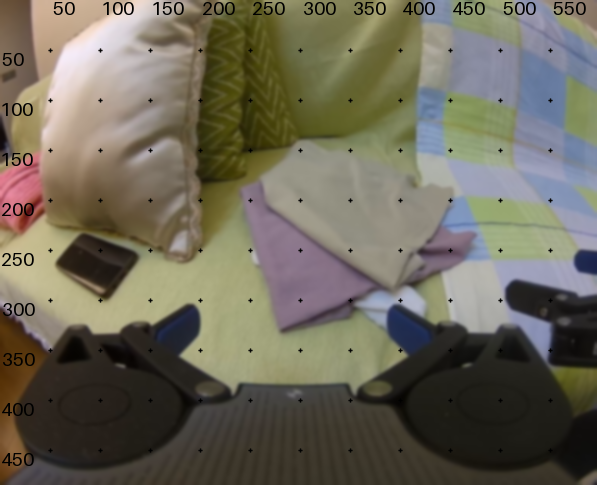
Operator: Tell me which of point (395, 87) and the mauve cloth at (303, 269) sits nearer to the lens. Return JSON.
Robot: {"estimate": "mauve cloth at (303, 269)"}
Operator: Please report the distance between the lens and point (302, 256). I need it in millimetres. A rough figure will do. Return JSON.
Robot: {"estimate_mm": 303}
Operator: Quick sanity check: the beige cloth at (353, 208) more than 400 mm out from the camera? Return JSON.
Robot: {"estimate": false}
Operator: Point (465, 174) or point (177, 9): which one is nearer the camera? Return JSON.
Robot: {"estimate": "point (177, 9)"}
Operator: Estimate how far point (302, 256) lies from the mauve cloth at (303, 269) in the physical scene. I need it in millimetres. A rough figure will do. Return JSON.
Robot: {"estimate_mm": 17}
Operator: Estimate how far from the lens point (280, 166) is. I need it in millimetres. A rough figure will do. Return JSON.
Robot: {"estimate_mm": 384}
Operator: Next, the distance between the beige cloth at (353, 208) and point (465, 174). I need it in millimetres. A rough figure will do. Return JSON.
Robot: {"estimate_mm": 291}
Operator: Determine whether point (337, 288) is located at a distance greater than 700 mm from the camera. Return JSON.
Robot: {"estimate": false}
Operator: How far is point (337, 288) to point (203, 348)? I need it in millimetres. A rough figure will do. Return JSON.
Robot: {"estimate_mm": 141}
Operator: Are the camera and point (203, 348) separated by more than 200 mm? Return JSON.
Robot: {"estimate": true}
